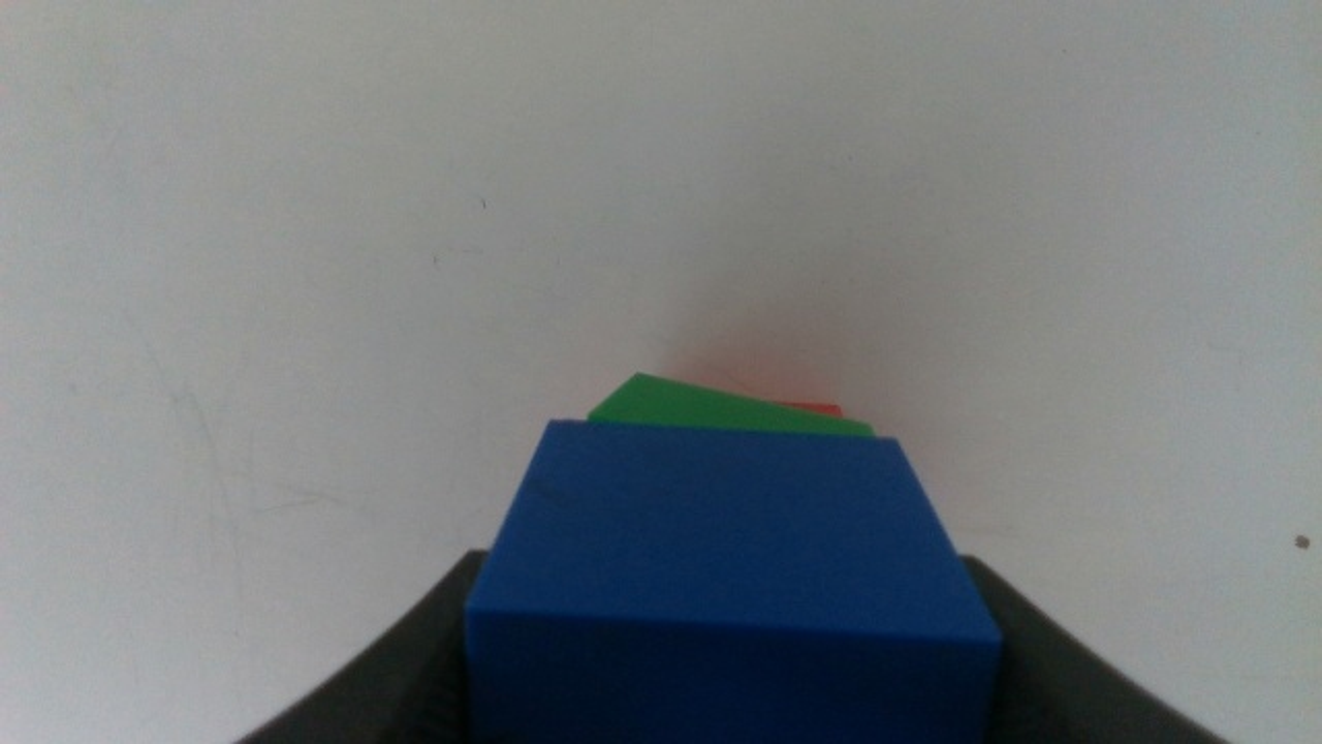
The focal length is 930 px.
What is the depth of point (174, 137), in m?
0.24
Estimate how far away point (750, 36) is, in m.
0.23
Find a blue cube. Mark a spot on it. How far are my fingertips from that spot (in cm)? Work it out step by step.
Where the fingertips would meet: at (704, 628), depth ≈ 11.9 cm
Blue cube: at (724, 598), depth ≈ 9.7 cm
Forward = object depth - fingertip depth = 9.7 - 11.9 = -2.2 cm
Right of the fingertips ≈ 0.1 cm
Down from the fingertips ≈ -0.9 cm
Straight-line distance = √(forward² + right² + down²) = √((-2.2)² + 0.1² + (-0.9)²) = 2.4 cm
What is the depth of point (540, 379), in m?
0.24
